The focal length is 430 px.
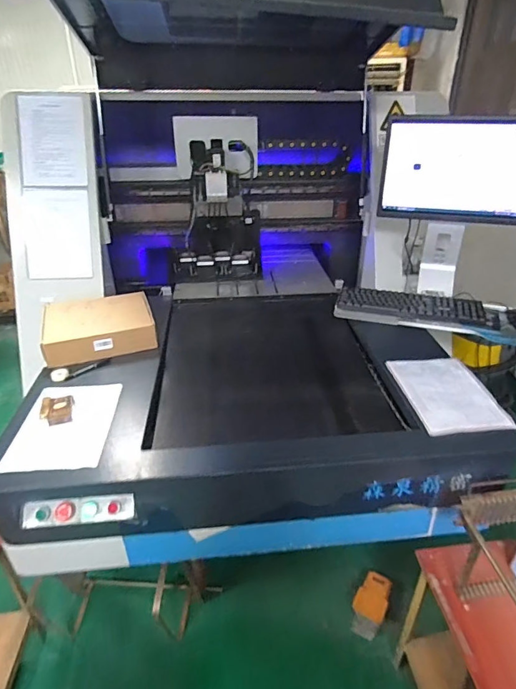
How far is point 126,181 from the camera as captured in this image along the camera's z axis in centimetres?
181.3

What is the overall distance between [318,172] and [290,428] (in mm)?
1328

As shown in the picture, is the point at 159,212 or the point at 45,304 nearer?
the point at 45,304

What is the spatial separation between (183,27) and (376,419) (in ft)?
4.487

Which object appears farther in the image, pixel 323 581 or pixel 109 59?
pixel 323 581

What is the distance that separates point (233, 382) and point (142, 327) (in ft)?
1.089

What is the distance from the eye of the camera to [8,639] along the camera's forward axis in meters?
1.267

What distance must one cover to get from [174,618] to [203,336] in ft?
3.104

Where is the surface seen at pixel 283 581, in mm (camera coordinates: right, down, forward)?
(94, 873, 1581)

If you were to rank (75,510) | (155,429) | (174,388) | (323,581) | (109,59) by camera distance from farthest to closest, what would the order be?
(323,581), (109,59), (174,388), (155,429), (75,510)

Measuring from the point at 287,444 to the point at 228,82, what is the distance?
1.396m

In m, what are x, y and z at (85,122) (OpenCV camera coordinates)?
(-0.601, -0.777, 1.496)

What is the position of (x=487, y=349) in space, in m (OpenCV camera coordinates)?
(1.096, 0.025, 2.008)

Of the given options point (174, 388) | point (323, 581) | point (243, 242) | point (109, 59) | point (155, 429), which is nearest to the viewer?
point (155, 429)

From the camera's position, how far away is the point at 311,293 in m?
1.761

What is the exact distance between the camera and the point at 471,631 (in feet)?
3.026

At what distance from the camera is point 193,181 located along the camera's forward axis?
167.0 cm

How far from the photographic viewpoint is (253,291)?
1.752m

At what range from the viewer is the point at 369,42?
1.393 metres

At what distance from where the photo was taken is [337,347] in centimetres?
140.5

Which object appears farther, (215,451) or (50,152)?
(50,152)

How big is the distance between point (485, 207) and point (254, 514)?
1.096 meters

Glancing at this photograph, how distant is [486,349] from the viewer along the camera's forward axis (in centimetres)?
200.9
